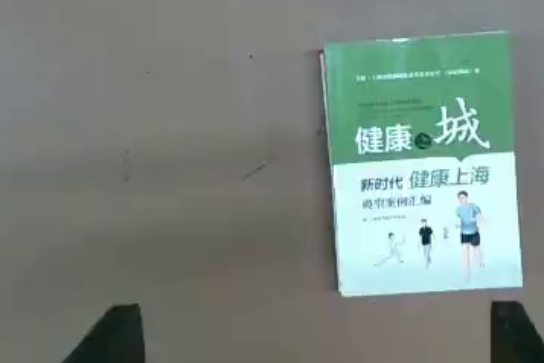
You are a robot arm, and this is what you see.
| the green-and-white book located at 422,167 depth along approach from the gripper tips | 15.6in |
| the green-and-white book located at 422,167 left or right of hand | right |
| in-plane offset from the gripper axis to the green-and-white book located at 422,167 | right by 2.8in, down by 2.2in |
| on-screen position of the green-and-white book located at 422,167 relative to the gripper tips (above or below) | above |
